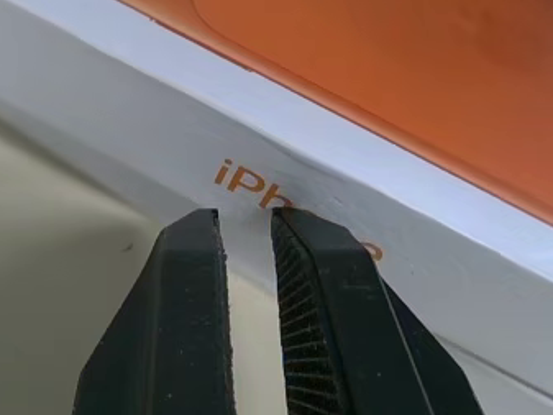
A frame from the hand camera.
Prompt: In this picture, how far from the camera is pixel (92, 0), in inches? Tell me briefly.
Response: The camera is separated from pixel (92, 0) by 3.7 inches.

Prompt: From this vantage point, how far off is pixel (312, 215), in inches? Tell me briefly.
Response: Pixel (312, 215) appears at a camera distance of 3.7 inches.

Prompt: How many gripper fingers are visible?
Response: Two fingers.

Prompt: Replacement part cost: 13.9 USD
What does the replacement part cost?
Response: The replacement part costs 13.9 USD.

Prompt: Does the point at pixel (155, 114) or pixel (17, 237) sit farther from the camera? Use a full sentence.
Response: Between the point at pixel (155, 114) and pixel (17, 237), the one lying at greater depth is pixel (17, 237).

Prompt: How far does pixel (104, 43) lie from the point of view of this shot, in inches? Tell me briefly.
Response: Pixel (104, 43) sits 3.5 inches from the camera.

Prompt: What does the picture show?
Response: A black two-fingered gripper is close to the white side of a box with orange printed text, below an orange surface.

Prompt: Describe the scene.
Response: Two black gripper fingers reach up from the bottom toward a white box-like object with orange lettering on its side. A smooth orange surface fills the upper right, and a pale beige surface shows at the lower left. The lettering starts with "iPh" and is partly hidden by one of the fingers.

